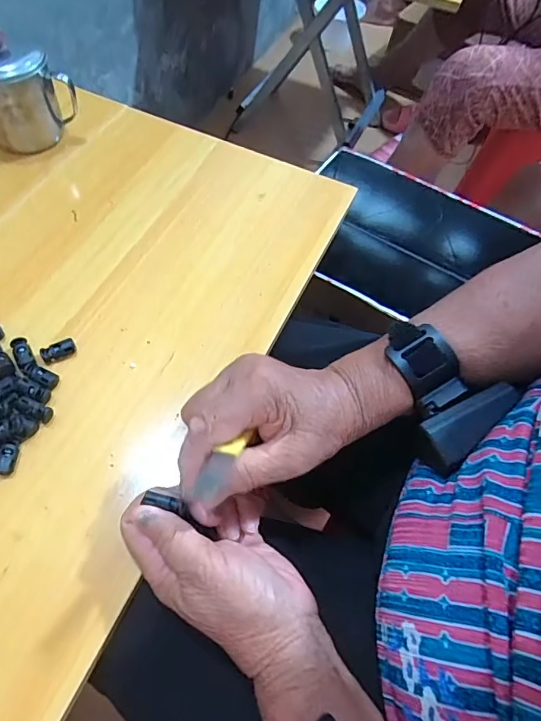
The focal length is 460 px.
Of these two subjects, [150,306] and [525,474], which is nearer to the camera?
[525,474]

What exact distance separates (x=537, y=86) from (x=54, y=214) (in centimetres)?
85.6

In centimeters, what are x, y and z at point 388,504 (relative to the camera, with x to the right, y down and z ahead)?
(9.7, 12.0, 40.7)

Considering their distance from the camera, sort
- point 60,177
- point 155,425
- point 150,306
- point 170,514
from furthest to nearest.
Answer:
1. point 60,177
2. point 150,306
3. point 155,425
4. point 170,514

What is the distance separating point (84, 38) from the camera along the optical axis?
782 millimetres

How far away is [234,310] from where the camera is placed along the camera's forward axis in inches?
16.17

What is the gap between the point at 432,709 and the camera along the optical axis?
0.23 m

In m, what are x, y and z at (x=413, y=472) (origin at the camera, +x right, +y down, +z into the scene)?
(0.094, 0.074, 0.325)

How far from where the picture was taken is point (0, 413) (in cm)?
32.2

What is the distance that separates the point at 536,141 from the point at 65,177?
101.1cm

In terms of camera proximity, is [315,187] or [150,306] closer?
[150,306]

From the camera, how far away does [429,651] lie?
0.24m

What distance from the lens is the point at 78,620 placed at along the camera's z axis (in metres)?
0.29

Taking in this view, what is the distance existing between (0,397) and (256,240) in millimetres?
270

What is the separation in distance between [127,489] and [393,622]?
0.606 feet

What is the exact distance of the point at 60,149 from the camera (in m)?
0.48

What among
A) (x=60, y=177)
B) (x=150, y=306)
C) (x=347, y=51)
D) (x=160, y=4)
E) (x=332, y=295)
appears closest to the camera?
(x=150, y=306)

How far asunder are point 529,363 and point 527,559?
0.460 ft

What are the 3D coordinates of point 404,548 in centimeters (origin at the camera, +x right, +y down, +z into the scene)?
(7.6, 10.8, 28.2)

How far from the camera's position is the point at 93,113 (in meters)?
0.52

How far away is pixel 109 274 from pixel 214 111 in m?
1.07

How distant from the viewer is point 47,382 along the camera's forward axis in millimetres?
353

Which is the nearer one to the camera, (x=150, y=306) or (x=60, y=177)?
(x=150, y=306)
